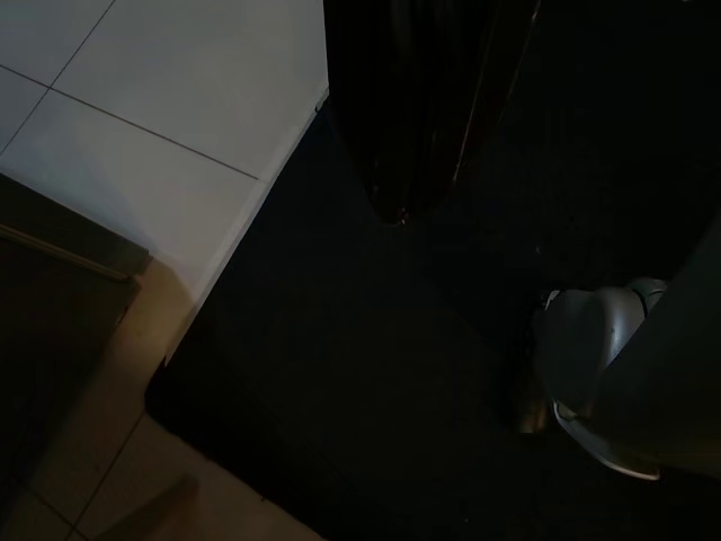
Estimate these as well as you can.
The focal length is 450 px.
Q: Give the depth of the spot at (x=287, y=287) relative to the camera. Round it.
A: 62 cm
Q: Depth-wise, the spot at (x=122, y=43) or the spot at (x=178, y=334): which comes first?
A: The spot at (x=178, y=334)
Q: Estimate the distance from the camera to the spot at (x=381, y=299). Round it.
A: 59 cm
